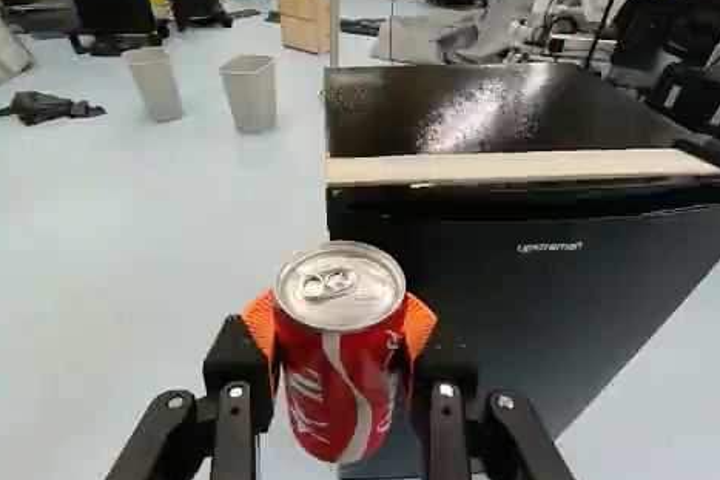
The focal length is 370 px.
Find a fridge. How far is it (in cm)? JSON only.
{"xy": [551, 213], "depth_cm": 38.4}
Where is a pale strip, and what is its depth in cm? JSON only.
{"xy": [632, 162], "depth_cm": 40.5}
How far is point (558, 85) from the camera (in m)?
0.594
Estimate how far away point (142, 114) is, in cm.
250.2
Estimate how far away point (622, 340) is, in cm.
52.0
